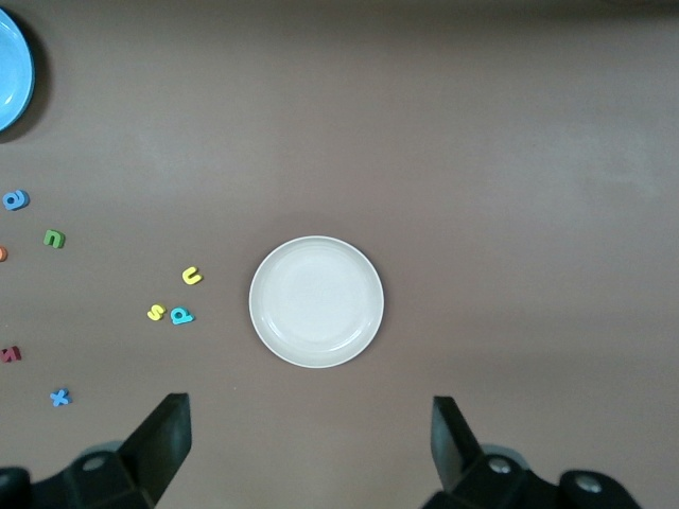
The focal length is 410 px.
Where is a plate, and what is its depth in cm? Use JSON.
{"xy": [316, 296], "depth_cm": 62.0}
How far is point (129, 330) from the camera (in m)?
0.638
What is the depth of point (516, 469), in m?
0.103
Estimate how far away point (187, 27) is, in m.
0.594
